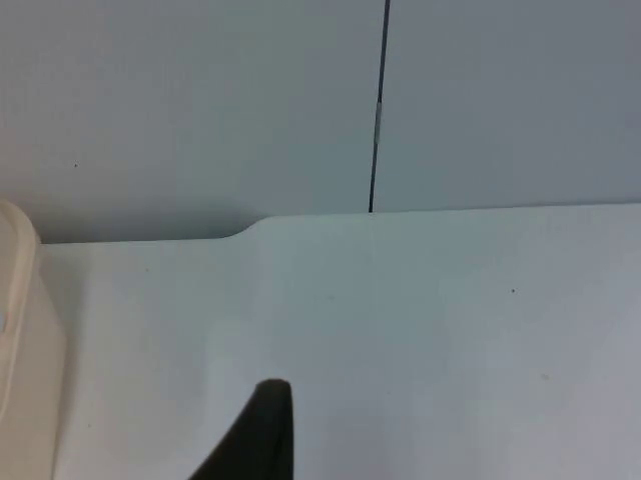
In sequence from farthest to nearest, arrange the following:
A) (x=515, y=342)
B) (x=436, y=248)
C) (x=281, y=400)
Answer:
(x=436, y=248) → (x=515, y=342) → (x=281, y=400)

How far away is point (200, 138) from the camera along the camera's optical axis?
562mm

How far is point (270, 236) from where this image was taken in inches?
25.42

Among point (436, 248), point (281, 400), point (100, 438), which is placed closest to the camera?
point (281, 400)

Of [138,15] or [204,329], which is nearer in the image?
[138,15]

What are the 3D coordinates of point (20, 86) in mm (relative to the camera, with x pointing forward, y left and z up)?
(507, 246, 141)

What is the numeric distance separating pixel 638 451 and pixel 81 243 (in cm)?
55.3

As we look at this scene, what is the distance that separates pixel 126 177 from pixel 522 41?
1.245ft

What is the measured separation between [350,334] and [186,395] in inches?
6.06

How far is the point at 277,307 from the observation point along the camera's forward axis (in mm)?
584

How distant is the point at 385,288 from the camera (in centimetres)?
59.7

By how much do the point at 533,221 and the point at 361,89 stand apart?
0.840 feet

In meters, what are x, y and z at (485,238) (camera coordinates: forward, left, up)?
(0.637, -0.173, 0.020)

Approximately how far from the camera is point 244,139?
0.564 meters

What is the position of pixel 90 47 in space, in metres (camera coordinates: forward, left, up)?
(0.477, 0.177, 0.163)

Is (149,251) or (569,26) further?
(149,251)

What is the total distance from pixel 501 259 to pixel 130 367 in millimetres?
371

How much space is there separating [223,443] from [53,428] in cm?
46.6

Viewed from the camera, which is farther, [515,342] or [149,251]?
[149,251]

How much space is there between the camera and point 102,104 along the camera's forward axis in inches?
20.66

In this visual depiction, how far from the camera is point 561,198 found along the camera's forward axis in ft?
2.146

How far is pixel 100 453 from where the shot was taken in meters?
0.494

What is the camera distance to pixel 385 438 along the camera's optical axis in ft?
1.627
